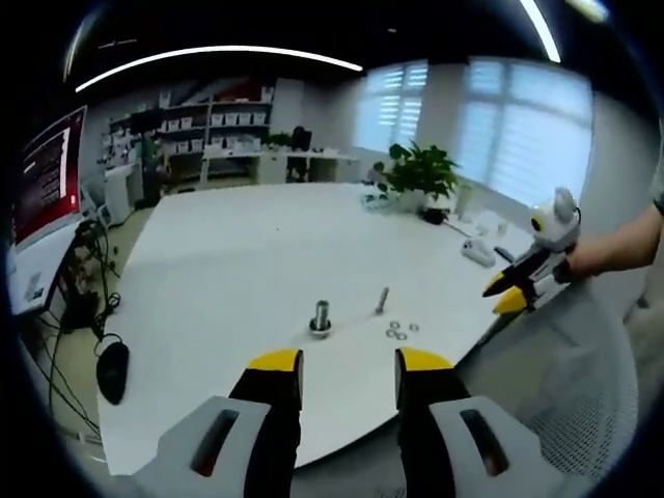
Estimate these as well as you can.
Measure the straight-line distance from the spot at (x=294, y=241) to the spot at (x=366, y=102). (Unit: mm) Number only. 4213
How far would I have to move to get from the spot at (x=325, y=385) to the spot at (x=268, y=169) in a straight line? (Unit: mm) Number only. 3042
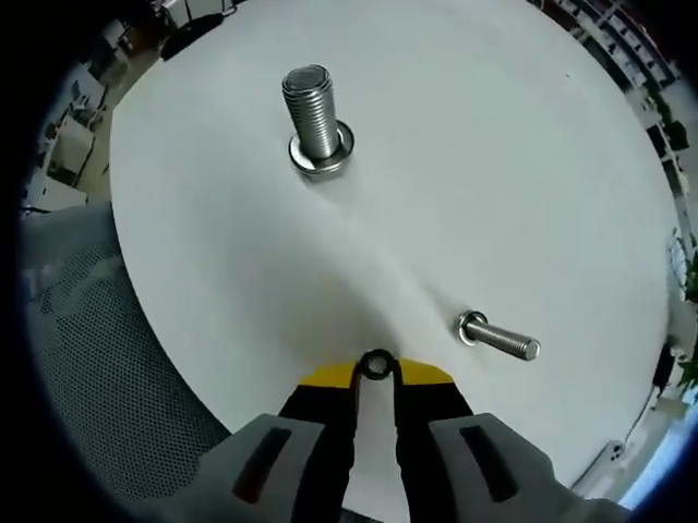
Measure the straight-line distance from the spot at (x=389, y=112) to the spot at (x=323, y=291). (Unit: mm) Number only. 127
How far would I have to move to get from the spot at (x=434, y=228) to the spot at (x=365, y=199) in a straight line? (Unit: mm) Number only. 44
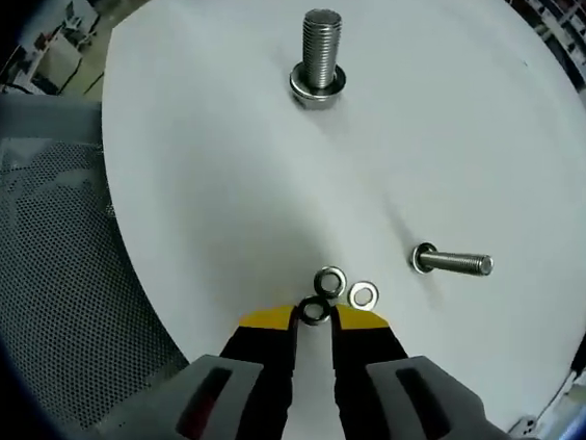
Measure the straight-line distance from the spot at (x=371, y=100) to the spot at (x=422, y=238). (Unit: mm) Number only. 104
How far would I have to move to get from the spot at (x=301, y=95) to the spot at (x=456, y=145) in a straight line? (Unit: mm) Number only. 125
